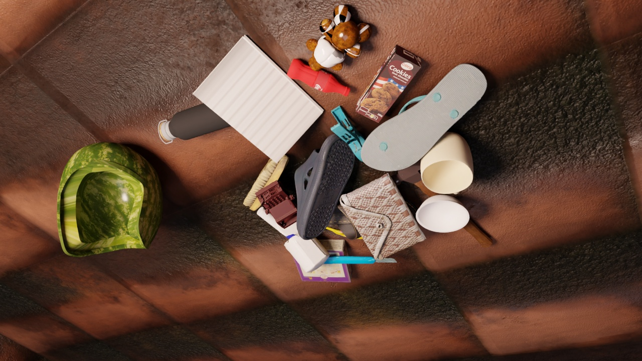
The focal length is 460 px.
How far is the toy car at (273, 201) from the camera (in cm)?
105.1
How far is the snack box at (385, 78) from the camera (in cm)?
84.0
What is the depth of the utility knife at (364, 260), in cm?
118.6
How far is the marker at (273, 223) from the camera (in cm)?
119.1
